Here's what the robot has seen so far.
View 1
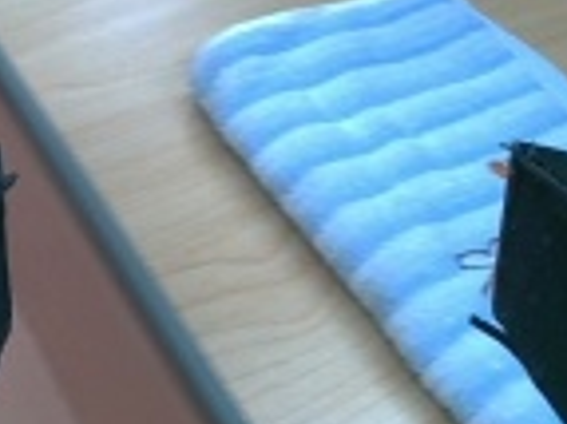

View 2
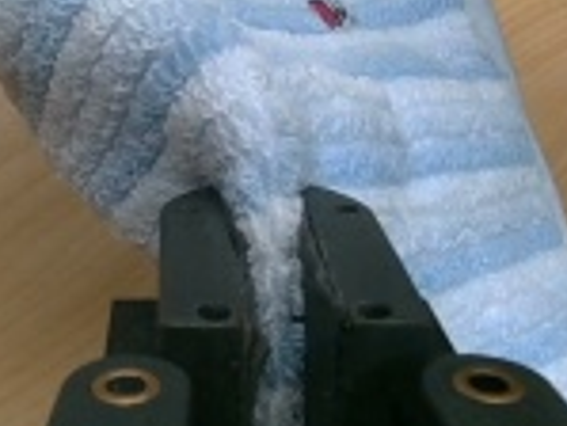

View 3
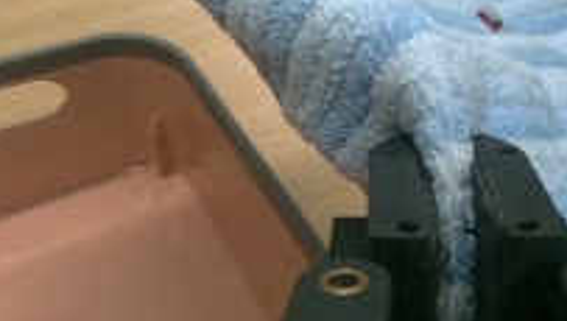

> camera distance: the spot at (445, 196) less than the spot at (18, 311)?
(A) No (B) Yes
(B) Yes
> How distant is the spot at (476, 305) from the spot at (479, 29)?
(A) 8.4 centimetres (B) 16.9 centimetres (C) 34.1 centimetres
(A) 8.4 centimetres
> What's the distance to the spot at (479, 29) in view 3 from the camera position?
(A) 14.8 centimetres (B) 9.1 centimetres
(A) 14.8 centimetres
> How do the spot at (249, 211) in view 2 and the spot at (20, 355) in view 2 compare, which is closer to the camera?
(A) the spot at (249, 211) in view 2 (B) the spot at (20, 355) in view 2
(A) the spot at (249, 211) in view 2
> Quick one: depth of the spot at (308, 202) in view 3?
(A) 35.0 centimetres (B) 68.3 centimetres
(A) 35.0 centimetres
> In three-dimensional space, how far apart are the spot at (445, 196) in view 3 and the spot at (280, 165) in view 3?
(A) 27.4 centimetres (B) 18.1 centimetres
(A) 27.4 centimetres
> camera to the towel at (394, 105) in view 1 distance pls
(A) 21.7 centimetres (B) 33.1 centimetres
(B) 33.1 centimetres
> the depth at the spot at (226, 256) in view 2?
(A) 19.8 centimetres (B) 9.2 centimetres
(B) 9.2 centimetres
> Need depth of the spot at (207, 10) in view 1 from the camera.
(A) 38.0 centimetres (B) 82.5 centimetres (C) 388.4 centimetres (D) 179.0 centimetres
(A) 38.0 centimetres
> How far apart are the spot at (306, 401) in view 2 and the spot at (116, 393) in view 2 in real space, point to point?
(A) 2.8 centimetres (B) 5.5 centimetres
(A) 2.8 centimetres
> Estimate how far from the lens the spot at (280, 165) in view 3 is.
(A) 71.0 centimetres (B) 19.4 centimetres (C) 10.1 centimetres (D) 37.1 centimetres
(D) 37.1 centimetres
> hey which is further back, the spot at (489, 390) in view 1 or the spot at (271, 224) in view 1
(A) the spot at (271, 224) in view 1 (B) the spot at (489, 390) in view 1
(A) the spot at (271, 224) in view 1
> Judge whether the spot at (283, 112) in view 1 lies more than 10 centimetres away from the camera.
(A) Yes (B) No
(A) Yes
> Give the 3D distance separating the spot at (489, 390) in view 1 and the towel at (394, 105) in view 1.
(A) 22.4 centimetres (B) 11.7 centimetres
(B) 11.7 centimetres
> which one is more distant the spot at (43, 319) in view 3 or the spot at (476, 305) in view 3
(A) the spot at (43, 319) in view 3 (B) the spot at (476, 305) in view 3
(A) the spot at (43, 319) in view 3
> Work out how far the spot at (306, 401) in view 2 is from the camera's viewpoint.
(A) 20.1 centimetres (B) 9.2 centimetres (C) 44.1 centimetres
(B) 9.2 centimetres
